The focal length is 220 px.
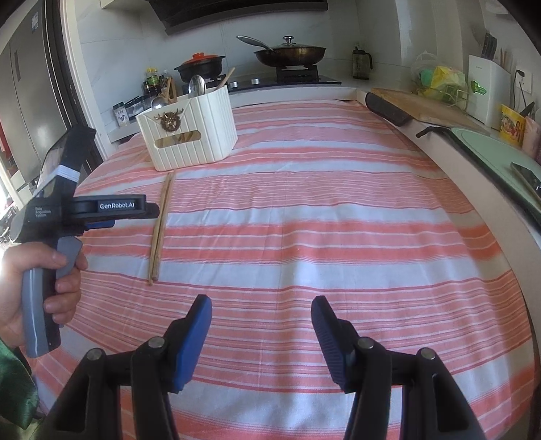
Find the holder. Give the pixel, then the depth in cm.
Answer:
(188, 134), 34.5 cm

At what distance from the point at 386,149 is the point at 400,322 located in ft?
1.055

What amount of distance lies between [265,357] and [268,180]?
0.754ft

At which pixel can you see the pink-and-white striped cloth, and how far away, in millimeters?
(319,225), 226 millimeters

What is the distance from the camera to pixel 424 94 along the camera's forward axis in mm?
569

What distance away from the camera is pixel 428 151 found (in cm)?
30.6

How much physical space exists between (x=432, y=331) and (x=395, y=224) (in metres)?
0.122

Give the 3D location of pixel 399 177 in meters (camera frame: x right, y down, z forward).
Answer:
(0.187, -0.064, 0.282)

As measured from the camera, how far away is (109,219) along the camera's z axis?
16.1 cm

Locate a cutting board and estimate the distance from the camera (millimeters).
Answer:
(420, 105), 374 millimeters

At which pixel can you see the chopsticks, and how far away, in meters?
[161,225], 0.256 meters

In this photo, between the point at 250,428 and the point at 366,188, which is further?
the point at 366,188

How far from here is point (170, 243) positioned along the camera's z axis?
234mm

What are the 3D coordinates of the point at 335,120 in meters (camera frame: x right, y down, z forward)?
(0.156, -0.239, 0.480)

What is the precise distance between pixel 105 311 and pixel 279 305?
0.580 feet

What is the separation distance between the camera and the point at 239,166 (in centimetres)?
34.9

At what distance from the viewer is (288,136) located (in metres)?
0.415

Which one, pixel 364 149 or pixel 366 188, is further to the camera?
pixel 364 149

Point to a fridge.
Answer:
(21,98)

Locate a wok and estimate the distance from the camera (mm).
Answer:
[290, 54], 716 mm

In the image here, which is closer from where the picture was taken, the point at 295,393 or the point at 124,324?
the point at 295,393

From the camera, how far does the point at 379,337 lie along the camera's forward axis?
0.131 metres

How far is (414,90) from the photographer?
25.32 inches
